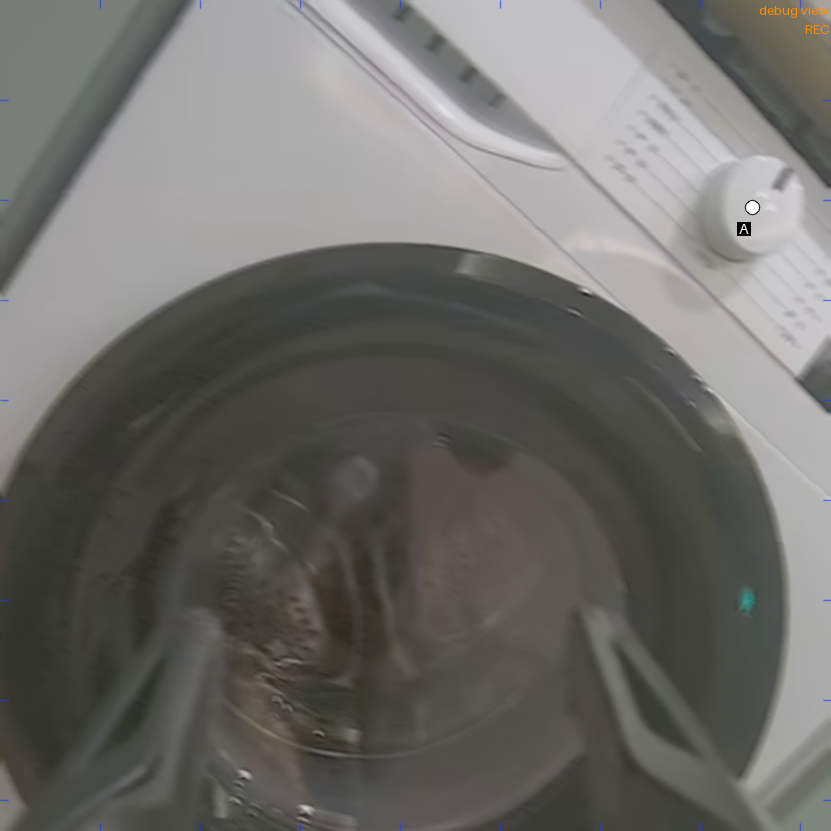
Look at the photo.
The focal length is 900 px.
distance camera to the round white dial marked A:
501 mm
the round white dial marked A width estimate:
63 mm
